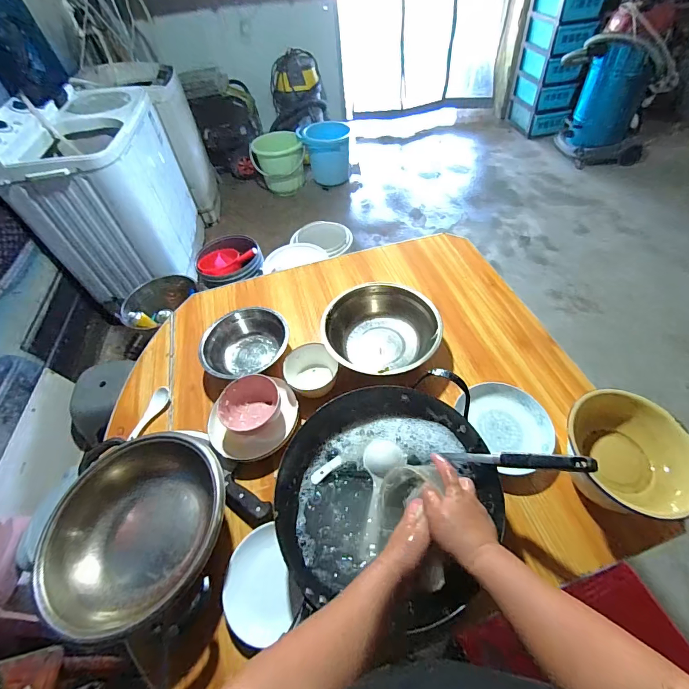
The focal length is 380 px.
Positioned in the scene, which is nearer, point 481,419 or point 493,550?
point 493,550

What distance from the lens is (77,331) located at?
5.610 ft

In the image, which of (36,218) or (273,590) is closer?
(273,590)

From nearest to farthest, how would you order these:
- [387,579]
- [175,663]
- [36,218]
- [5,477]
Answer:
1. [387,579]
2. [175,663]
3. [5,477]
4. [36,218]

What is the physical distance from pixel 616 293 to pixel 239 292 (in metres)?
1.871

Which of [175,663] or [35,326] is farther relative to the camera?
[35,326]

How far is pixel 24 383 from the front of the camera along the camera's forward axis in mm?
1404

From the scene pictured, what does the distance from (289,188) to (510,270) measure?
168.6cm

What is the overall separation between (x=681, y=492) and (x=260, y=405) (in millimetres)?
708

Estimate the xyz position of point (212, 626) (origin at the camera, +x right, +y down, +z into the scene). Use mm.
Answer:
(-190, 409, 595)

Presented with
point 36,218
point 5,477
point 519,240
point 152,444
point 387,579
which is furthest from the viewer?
point 519,240

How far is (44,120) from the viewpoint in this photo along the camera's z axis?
153.8cm

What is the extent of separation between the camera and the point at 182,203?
6.548 feet

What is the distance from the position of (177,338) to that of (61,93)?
1658 millimetres

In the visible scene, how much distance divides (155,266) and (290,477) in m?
1.569

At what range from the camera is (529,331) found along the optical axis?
88.2cm

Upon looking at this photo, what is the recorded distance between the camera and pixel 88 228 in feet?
5.265

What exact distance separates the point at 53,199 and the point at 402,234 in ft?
5.503

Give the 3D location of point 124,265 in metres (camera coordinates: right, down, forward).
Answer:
(-1.028, -0.382, 1.787)

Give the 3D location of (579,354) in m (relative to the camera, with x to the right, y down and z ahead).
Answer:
(1.098, 0.039, 1.721)

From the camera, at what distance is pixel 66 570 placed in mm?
600

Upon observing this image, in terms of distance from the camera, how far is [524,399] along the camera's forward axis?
2.431ft

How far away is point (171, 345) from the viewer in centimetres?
91.1
